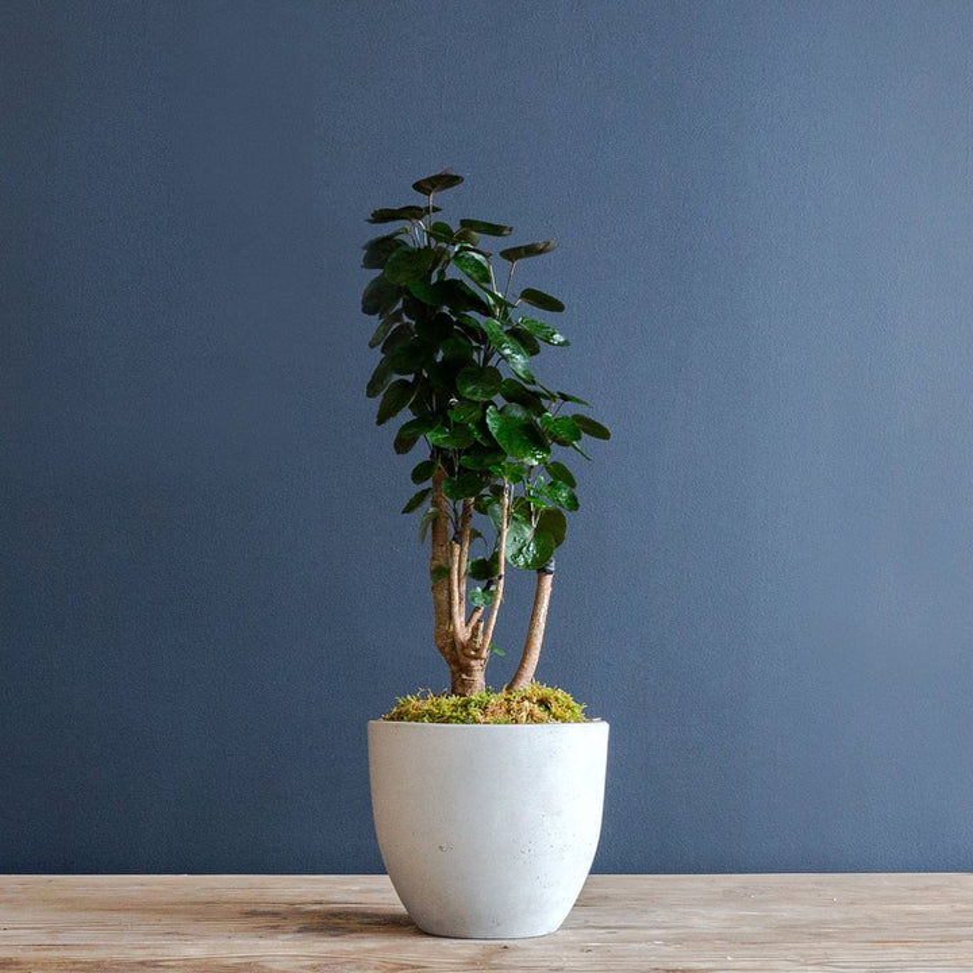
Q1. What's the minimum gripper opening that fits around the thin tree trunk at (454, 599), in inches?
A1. 1.4 inches

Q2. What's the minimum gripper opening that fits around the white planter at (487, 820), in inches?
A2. 8.9 inches

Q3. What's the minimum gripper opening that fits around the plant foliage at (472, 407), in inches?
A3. 8.5 inches

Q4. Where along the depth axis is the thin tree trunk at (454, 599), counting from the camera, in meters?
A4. 1.877 meters

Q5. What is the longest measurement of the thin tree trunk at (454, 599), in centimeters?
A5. 24.0 centimeters

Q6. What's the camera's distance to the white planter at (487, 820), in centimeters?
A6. 175.2 centimeters

